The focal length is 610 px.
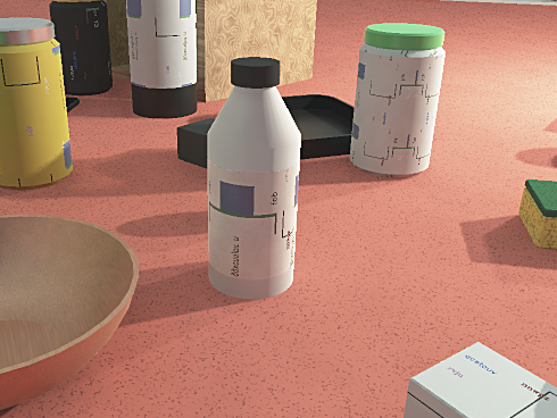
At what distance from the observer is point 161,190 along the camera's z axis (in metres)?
0.57

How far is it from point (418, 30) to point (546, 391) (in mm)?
391

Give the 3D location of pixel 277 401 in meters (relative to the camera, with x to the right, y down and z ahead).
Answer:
(0.000, 0.100, 0.319)

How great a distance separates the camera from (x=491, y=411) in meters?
0.27

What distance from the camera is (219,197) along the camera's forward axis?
384 millimetres

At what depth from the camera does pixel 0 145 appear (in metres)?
0.53

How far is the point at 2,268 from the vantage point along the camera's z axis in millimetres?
382

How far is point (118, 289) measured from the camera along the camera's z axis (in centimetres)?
34.8

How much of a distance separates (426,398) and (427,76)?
1.217 feet

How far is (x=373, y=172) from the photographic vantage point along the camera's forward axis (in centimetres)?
61.8

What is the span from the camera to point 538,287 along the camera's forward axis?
437mm

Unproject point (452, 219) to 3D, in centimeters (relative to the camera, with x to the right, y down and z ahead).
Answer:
(14.8, 0.9, 53.5)

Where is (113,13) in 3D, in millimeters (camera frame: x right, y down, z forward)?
(-268, -318, 974)

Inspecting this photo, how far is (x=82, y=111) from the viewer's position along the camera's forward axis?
0.81 meters
